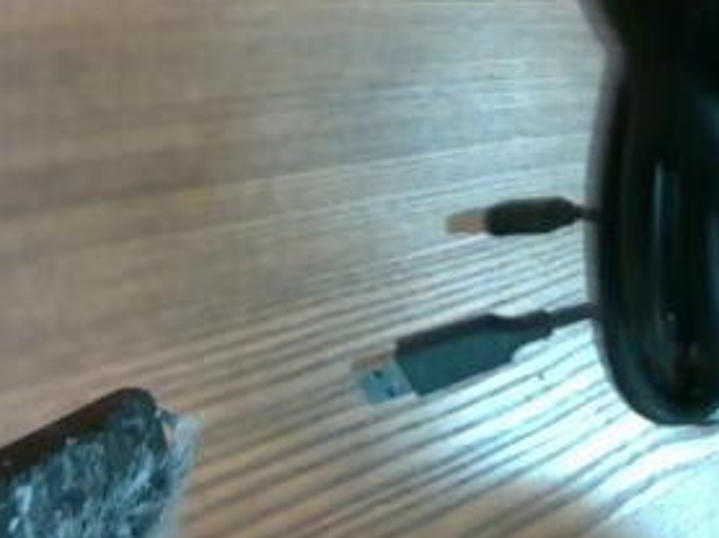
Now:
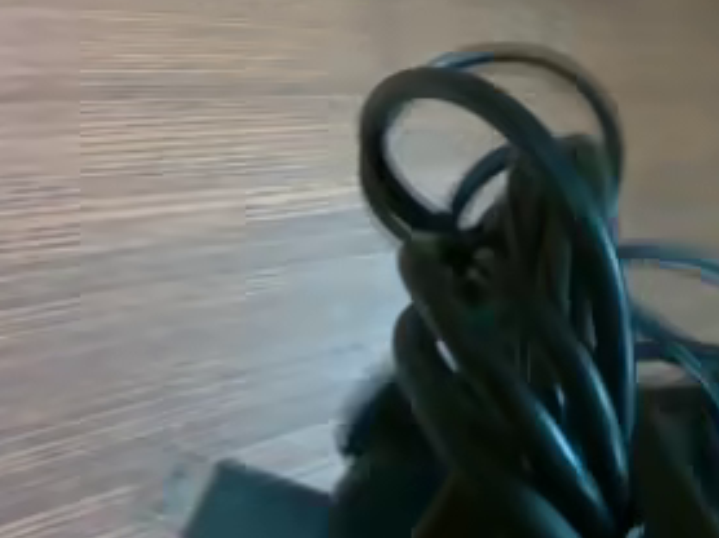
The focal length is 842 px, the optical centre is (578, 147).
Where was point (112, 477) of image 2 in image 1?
[269, 165]
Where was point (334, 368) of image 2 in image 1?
[478, 95]
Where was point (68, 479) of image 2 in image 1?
[229, 161]
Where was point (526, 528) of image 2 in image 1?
on the gripper
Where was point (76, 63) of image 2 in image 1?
out of view
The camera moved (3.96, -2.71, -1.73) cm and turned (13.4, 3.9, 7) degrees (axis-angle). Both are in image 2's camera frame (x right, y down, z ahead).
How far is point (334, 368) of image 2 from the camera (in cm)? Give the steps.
Same point in image 1: (478, 95)
Lens distortion: small
With the camera's turn undone = (478, 95) rotated by (-13.4, -3.9, -7) degrees = (424, 310)
Parallax in x = 424 - 334 = 90 px
Pixels from centre = 424 - 578 = -154 px
Depth = (focal length · move right - pixels from centre · move ahead) / parallax = (842 · 3.96 - (-154) · (-1.73)) / 90 = (3334.32 - 266.42) / 90 = 3067.9 / 90 = 34.1 cm
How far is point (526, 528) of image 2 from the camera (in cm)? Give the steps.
Same point in image 1: it moves with the camera, so can't triangulate
Depth ≈ 6.9 cm
